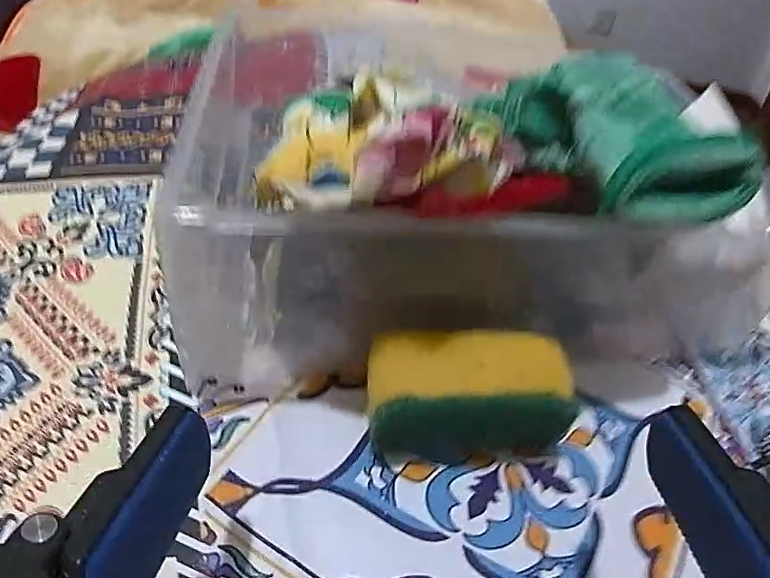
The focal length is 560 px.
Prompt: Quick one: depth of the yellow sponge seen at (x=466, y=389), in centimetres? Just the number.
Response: 15.6

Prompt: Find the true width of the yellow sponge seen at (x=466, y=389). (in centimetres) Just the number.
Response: 3.7

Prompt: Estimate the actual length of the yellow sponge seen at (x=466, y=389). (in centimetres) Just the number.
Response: 6.1

